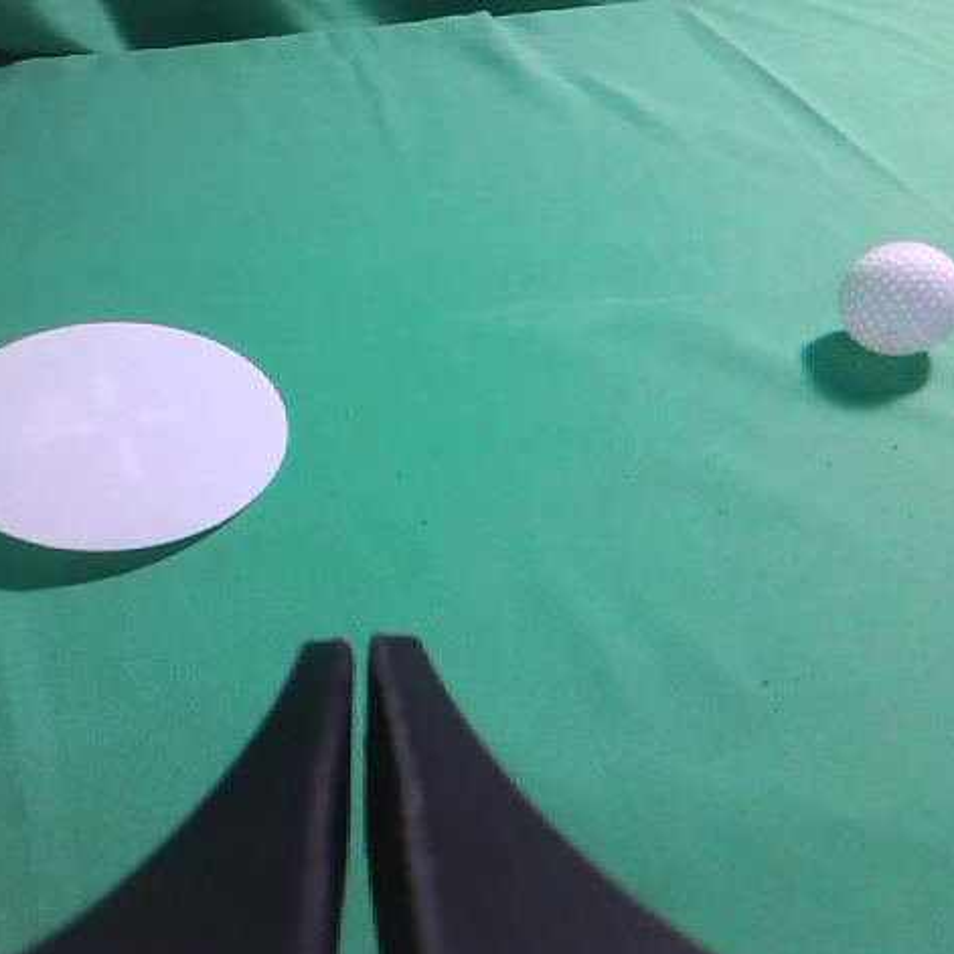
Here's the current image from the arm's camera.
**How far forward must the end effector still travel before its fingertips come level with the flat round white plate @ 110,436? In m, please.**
About 0.220 m

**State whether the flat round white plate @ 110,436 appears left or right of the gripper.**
Left

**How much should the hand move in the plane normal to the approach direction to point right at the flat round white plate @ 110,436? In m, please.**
Left: 0.085 m, down: 0.045 m

